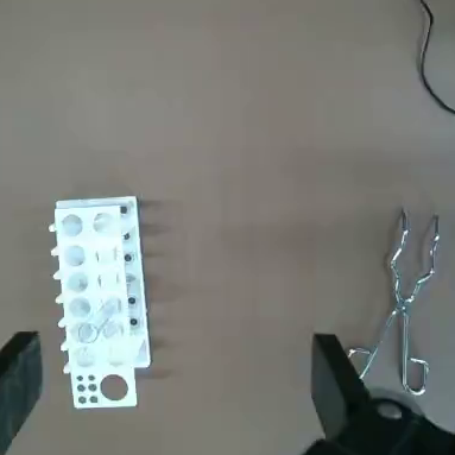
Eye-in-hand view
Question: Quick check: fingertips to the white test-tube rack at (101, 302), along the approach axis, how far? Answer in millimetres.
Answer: 324 millimetres

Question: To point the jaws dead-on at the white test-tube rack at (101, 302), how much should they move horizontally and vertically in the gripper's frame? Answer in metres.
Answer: left by 0.107 metres / down by 0.111 metres

